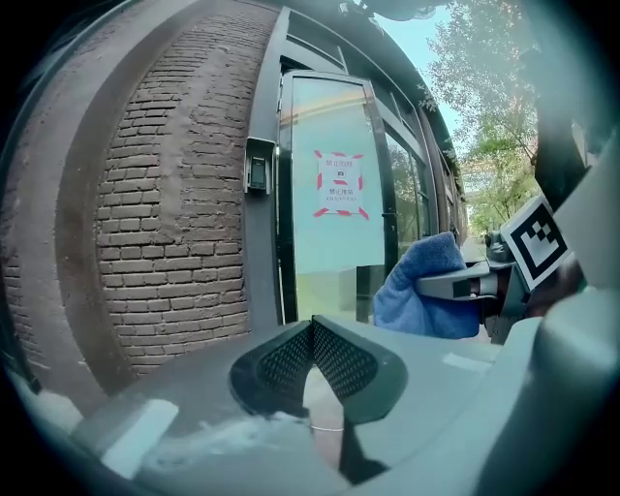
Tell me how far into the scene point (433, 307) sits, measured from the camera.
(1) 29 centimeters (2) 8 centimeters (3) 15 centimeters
3
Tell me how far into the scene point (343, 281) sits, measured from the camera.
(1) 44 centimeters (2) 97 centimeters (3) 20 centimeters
2
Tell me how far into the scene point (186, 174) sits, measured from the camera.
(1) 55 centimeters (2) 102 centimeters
1
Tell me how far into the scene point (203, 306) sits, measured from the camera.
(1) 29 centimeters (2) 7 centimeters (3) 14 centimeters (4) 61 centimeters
4
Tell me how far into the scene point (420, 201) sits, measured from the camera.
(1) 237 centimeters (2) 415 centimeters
1
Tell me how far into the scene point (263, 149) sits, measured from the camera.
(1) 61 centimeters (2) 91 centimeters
1
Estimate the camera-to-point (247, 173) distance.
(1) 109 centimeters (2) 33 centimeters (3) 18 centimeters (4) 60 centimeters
4
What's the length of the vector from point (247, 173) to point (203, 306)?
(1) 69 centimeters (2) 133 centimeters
1
